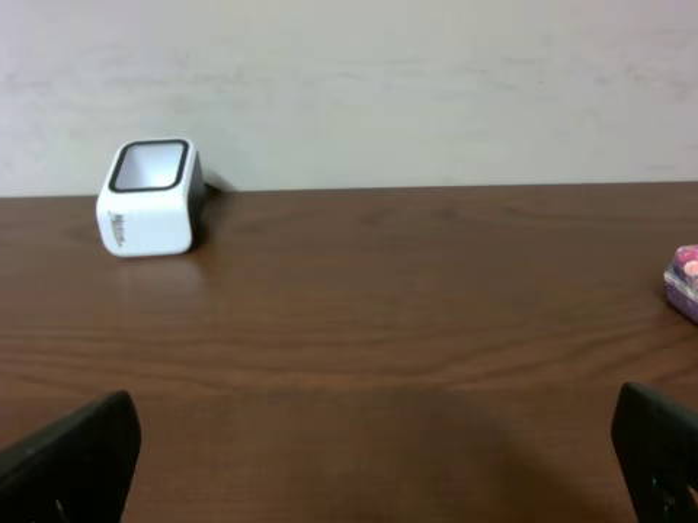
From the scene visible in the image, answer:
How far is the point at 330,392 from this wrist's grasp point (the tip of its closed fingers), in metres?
0.228

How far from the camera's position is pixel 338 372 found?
333 millimetres

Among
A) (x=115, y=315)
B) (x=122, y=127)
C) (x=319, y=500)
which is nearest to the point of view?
(x=319, y=500)

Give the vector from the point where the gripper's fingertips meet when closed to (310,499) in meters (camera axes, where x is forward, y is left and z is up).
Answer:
(0.159, 0.024, -0.093)

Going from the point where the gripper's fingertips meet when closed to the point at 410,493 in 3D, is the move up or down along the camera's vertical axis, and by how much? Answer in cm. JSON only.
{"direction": "down", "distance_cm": 9.1}

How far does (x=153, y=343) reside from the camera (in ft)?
1.207

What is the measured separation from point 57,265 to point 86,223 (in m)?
0.092

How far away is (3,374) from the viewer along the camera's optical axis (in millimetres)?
345

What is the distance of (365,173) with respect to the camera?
582mm

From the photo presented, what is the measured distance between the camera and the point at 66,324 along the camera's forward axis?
39.2 centimetres

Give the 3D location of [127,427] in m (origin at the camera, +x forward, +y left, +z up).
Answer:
(0.094, 0.043, -0.033)

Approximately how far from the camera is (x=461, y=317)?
0.379 metres

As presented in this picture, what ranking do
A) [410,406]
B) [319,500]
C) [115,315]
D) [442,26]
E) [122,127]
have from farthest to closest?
1. [122,127]
2. [442,26]
3. [115,315]
4. [410,406]
5. [319,500]

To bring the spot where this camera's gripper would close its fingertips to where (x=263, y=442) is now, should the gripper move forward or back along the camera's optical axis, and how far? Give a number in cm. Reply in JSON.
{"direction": "forward", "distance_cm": 19.1}

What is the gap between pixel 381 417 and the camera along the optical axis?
0.977 ft

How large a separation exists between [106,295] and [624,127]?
0.593 m

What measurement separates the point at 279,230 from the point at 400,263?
146 mm

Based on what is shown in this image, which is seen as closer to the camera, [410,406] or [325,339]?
[410,406]

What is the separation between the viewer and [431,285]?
1.373 feet

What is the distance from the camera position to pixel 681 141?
56.3 centimetres

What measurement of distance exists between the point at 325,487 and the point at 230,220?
1.162 ft

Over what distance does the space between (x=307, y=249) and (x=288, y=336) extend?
0.134 m

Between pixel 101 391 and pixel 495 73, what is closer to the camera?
pixel 101 391

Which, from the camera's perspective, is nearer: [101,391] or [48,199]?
[101,391]

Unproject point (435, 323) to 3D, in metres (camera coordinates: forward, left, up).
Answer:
(0.375, -0.069, -0.049)

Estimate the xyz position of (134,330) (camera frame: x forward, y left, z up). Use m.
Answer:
(0.381, 0.170, -0.055)

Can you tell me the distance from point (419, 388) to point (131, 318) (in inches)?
9.53
